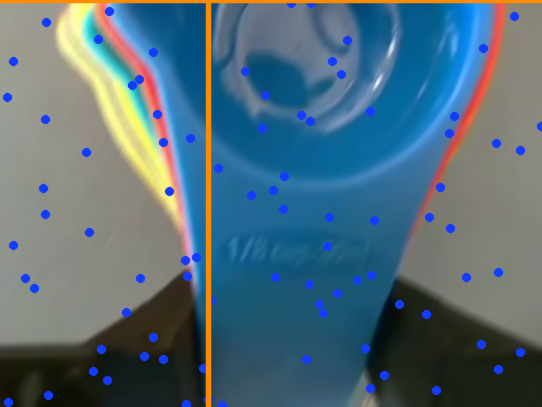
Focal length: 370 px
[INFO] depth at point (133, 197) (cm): 12.8
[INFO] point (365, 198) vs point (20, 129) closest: point (365, 198)
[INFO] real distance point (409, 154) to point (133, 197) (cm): 9.7
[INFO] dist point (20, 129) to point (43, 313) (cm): 7.0
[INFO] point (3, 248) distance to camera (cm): 12.7
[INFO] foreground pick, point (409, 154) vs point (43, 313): point (409, 154)
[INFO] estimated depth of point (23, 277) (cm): 13.0
